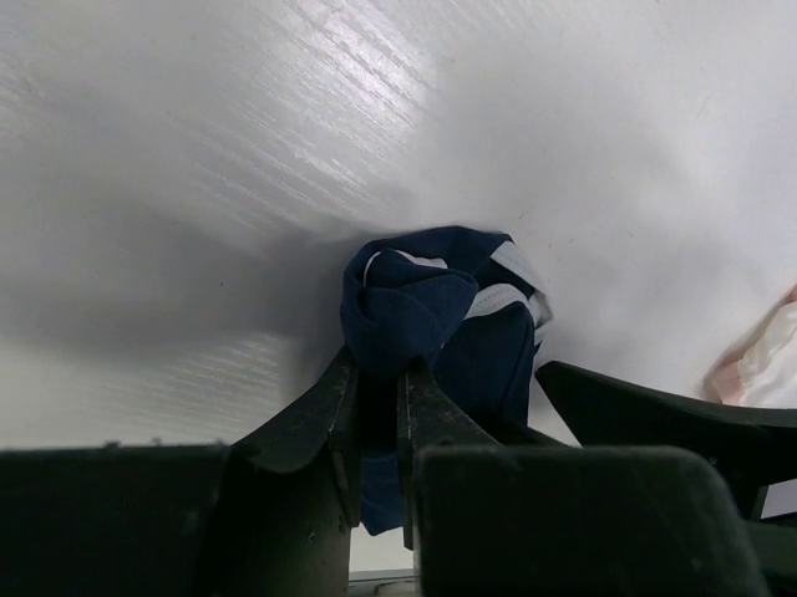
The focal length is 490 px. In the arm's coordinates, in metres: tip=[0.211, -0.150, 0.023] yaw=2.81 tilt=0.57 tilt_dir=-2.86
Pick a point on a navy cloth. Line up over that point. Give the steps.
Navy cloth: pixel (405, 307)
Where the gripper would land: (358, 326)
Error right in the picture ≈ 0.001 m
Error up in the picture ≈ 0.025 m
Picture right, in the arm's axes = (cos(yaw), sin(yaw)) = (cos(2.81), sin(2.81)) = (-0.946, 0.326)
Picture up, in the arm's axes = (-sin(yaw), cos(yaw)) = (-0.326, -0.946)
Move = error right × picture right + error up × picture up = 0.001 × (-0.946, 0.326) + 0.025 × (-0.326, -0.946) = (-0.009, -0.023) m
Target = tip + move = (0.211, -0.150) + (-0.009, -0.023) = (0.202, -0.173) m
Length of the move = √((-0.009)² + (-0.023)²) = 0.025 m
Lined up to begin with (within 0.02 m)? 0.025 ≥ 0.02, so no
